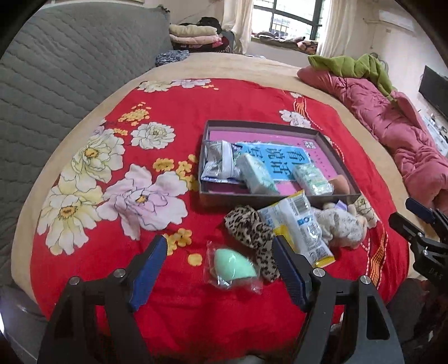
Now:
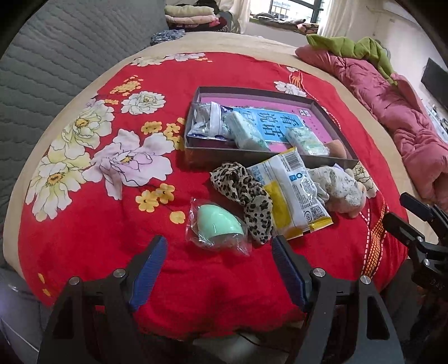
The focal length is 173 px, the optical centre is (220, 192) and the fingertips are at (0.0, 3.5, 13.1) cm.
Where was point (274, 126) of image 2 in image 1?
[281, 163]
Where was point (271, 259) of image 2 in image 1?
[280, 293]
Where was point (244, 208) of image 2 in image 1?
[256, 250]
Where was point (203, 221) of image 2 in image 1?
[221, 266]
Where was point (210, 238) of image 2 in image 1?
[227, 281]
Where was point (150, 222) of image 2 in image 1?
[169, 264]
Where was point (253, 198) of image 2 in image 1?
[264, 242]
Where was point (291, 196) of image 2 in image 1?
[299, 240]
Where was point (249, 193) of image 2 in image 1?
[261, 237]
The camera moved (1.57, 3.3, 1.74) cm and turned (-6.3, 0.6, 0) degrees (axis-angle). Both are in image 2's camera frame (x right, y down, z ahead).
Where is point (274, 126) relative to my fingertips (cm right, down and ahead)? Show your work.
Same point in image 1: (281, 163)
Lens distortion: too large to triangulate
Depth ≈ 31.0 cm
Right of the camera ≈ 10.5 cm
Down from the camera ≈ -12.8 cm
Offset = (right, down, depth) - fingertips = (10.5, -12.8, 31.0) - (0.0, 3.5, 13.1) = (10.5, -16.3, 17.9) cm
Would the fingertips close on that exact spot? no
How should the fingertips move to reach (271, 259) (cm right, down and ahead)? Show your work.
Same point in image 1: (280, 293)
Lens distortion: too large to triangulate
Depth ≈ 18.6 cm
Right of the camera ≈ 5.9 cm
Down from the camera ≈ 7.9 cm
Offset = (right, down, depth) - fingertips = (5.9, 7.9, 18.6) - (0.0, 3.5, 13.1) = (5.9, 4.4, 5.5) cm
Would the fingertips close on that exact spot? no
